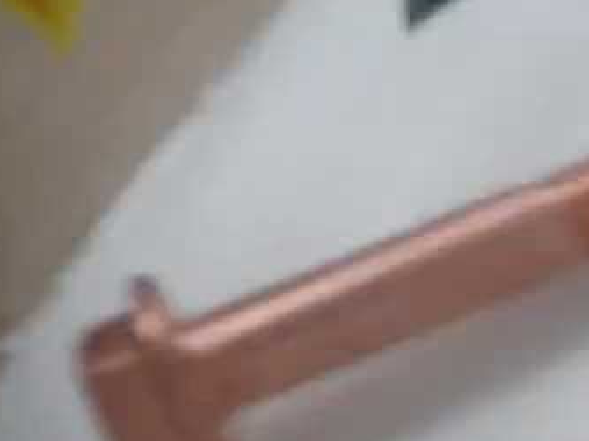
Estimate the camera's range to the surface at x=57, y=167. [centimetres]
18.5

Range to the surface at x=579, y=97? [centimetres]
18.4

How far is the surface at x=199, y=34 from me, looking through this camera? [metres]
0.174

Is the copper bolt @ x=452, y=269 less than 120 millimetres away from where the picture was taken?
No

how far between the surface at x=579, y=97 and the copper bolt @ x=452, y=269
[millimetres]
53

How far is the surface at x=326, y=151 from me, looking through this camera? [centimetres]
18.7

